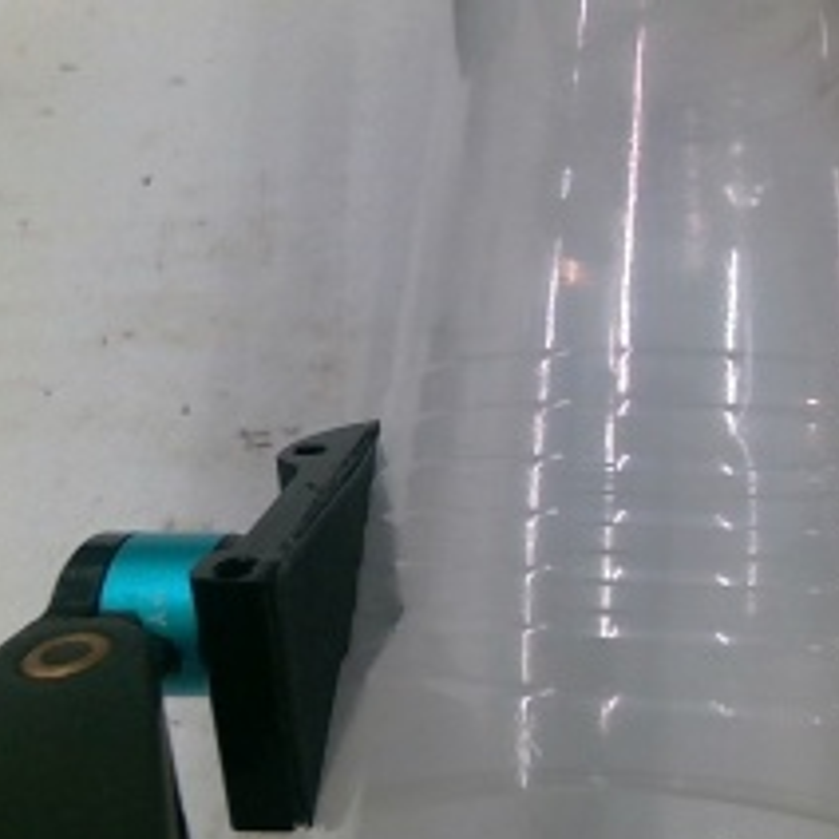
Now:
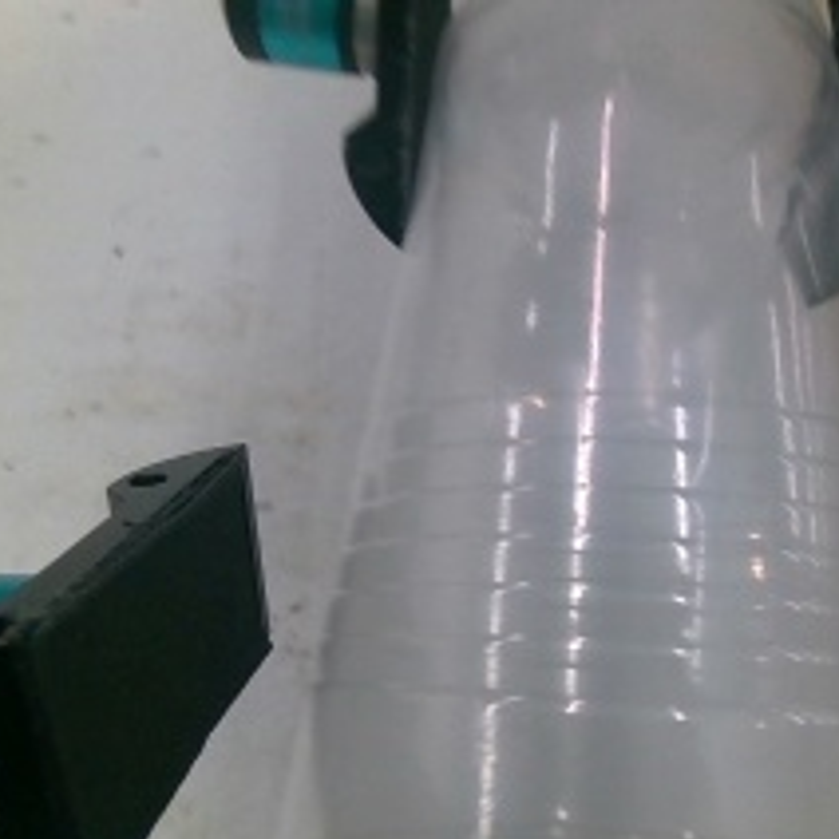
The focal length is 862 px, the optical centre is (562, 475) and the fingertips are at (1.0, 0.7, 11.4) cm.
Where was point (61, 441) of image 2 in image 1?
[96, 367]
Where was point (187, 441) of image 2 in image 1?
[220, 369]
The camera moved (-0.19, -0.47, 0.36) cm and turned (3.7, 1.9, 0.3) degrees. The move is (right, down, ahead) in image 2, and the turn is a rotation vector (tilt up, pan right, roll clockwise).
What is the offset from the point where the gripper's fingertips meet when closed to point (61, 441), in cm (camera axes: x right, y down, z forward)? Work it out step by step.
Same point in image 1: (96, 367)
Lens distortion: small
With the camera's turn undone = (96, 367) rotated by (-3.7, -1.9, -0.3) degrees = (61, 424)
Parallax in y = 424 - 441 = -17 px
Pixels from centre = 424 - 475 = -51 px
Depth = (focal length * move down - pixels from centre * move ahead) / parallax = (862 * (-0.47) - (-51) * 0.36) / (-17) = (-405.14 - (-18.36)) / (-17) = -386.78 / (-17) = 22.8 cm
Right of the camera = (x - centre x) * depth / focal length = (61 - 562) * 22.8 / 862 = -13.3 cm
Down from the camera = (y - centre y) * depth / focal length = (441 - 475) * 22.8 / 862 = -0.9 cm
Offset = (right, down, depth) - fingertips = (-13.3, -0.9, 22.8) - (1.0, 0.7, 11.4) = (-14.3, -1.6, 11.4) cm
Is that point where the fingertips would close? no
